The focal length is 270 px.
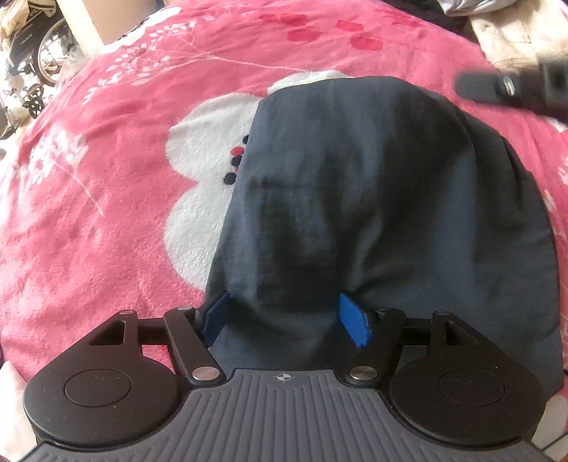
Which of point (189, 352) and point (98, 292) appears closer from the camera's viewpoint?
point (189, 352)

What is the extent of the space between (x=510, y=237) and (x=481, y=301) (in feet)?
0.15

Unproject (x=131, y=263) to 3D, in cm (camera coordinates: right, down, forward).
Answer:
(-11.2, 2.1, 16.9)

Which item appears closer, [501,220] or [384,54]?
[501,220]

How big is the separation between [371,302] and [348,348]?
0.03 meters

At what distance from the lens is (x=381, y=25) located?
0.976 feet

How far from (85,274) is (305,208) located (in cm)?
17.7

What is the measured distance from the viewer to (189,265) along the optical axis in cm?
16.8

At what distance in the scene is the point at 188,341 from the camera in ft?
0.24

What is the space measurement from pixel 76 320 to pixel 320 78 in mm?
311

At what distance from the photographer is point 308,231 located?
14.1 cm

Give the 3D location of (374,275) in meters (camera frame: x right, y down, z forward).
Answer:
(0.049, 0.023, 0.143)

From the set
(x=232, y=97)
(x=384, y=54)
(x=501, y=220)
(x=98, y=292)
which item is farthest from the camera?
(x=384, y=54)

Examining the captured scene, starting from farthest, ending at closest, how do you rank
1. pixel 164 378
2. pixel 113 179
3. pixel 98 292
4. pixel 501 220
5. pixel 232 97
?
pixel 232 97 → pixel 113 179 → pixel 98 292 → pixel 501 220 → pixel 164 378

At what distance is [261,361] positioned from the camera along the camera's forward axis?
13.4 cm

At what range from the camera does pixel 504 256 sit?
0.411ft

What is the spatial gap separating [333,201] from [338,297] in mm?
52

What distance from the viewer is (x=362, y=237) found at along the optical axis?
5.57 inches

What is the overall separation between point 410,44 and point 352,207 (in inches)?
12.45

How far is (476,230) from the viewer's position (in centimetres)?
13.1

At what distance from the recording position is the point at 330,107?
149mm

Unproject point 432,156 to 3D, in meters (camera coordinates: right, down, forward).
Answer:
(0.087, -0.047, 0.137)

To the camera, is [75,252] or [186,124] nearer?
[75,252]
